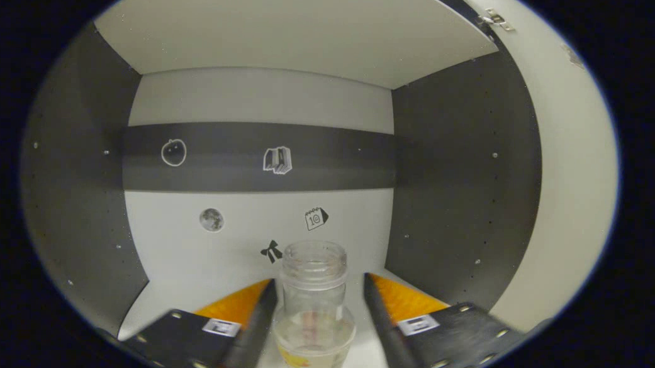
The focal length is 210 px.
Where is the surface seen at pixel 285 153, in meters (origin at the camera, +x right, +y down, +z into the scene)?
(-0.064, -0.053, 0.302)

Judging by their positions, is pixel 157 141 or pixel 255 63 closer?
pixel 157 141

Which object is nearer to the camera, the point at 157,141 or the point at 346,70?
the point at 157,141

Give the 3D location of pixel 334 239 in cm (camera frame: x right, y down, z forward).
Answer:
(1.3, 11.3, 34.4)

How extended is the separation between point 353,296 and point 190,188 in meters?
0.352

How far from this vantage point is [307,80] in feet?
1.003

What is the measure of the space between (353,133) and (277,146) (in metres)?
0.135

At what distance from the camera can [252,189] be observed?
28.9 cm

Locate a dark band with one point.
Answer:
(350, 158)

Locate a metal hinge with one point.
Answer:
(496, 17)

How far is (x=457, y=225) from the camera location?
250mm

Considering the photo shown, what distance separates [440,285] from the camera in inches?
10.20

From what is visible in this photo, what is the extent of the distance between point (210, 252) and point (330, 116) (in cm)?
32.9

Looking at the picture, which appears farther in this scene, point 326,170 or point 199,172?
point 326,170

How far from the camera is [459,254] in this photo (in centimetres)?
23.8

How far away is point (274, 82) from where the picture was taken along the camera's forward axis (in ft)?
0.941

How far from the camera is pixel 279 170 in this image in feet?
0.988

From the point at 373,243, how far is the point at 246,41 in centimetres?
44.9

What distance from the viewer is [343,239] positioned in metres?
0.351
